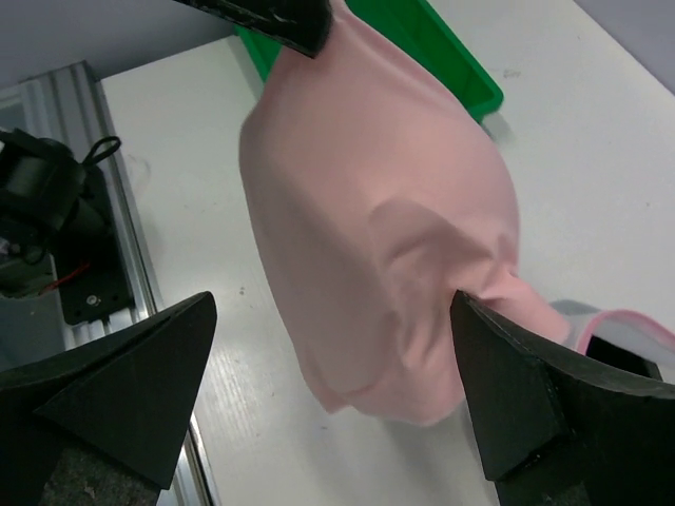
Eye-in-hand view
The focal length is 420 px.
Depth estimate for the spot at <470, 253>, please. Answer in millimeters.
143 millimeters
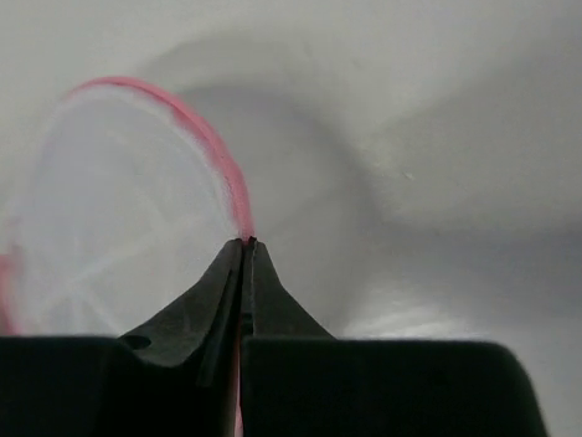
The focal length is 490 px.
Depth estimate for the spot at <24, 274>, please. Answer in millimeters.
286 millimeters
